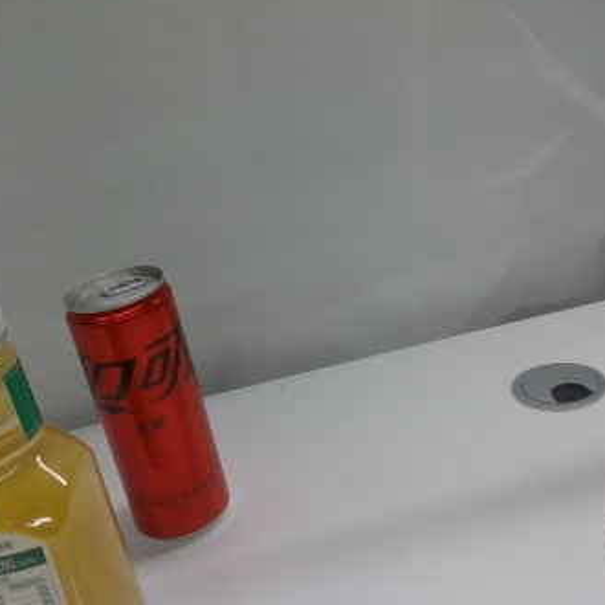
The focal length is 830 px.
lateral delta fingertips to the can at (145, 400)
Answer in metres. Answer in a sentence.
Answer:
The left-right offset of the can at (145, 400) with respect to the end effector is 0.060 metres left.
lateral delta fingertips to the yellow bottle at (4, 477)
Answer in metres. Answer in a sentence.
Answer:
The left-right offset of the yellow bottle at (4, 477) with respect to the end effector is 0.091 metres left.
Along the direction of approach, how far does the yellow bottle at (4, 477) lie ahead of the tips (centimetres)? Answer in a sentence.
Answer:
The gripper's remaining advance to be level with the yellow bottle at (4, 477) is 14.5 centimetres.
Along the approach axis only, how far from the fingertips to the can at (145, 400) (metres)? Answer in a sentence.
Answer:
The can at (145, 400) lies ahead of the gripper tips, along the gripper axis, by 0.279 metres.
